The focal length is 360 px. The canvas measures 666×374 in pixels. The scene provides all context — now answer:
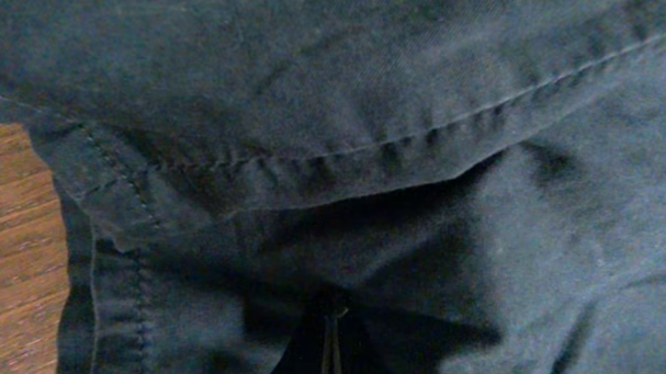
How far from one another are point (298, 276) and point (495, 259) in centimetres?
6.3

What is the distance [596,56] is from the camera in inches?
4.85

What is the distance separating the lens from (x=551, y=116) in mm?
120

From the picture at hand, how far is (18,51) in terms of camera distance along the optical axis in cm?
9.1

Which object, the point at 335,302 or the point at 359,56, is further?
the point at 359,56

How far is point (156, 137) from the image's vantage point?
103 millimetres

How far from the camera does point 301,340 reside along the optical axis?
6.7cm

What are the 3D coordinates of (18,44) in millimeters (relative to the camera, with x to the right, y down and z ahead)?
(-80, -36, 90)

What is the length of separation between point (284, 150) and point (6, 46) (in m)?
0.074

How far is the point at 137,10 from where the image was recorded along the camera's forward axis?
0.094 metres

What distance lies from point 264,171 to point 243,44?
37mm

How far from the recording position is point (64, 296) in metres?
0.099

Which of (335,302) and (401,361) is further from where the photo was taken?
(401,361)

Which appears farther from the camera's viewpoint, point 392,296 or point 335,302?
point 392,296

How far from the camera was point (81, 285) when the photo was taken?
0.100 m

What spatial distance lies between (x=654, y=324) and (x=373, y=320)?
0.115 meters

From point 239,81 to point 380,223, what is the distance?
59mm

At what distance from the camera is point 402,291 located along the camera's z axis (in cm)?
11.1

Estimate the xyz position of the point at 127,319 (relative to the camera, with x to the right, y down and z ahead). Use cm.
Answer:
(-5.7, 3.7, 9.9)

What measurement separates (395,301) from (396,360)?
0.72 inches

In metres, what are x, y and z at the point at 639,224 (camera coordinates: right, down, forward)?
(0.112, 0.014, 0.128)
